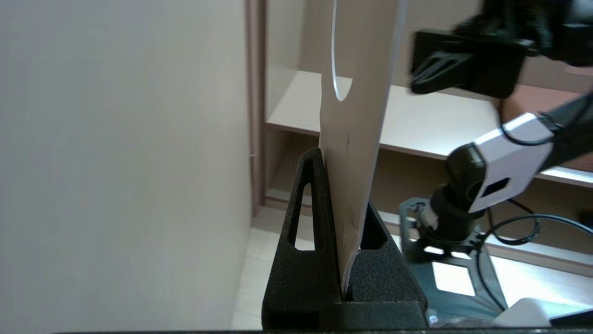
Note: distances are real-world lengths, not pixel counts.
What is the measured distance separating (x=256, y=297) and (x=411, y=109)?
92.0 centimetres

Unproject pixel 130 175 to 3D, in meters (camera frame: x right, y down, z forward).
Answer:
(-0.225, 0.010, 0.408)

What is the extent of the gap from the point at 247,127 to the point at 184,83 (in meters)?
0.454

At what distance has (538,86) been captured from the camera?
1269mm

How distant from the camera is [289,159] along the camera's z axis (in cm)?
144.0

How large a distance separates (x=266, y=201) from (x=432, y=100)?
32.31 inches

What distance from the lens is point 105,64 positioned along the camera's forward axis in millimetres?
335

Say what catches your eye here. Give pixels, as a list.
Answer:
- card [357, 139]

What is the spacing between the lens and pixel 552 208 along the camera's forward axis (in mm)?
1331

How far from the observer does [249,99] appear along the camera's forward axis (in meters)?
0.943

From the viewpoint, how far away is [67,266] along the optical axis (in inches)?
12.38

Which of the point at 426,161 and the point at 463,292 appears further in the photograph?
the point at 426,161

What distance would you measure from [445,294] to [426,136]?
726 mm

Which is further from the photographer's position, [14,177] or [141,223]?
[141,223]

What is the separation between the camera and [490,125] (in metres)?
1.210

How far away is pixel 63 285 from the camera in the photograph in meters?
0.311

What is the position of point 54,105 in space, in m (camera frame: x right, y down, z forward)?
(-0.224, -0.057, 0.277)

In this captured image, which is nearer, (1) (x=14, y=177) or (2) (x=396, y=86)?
(1) (x=14, y=177)
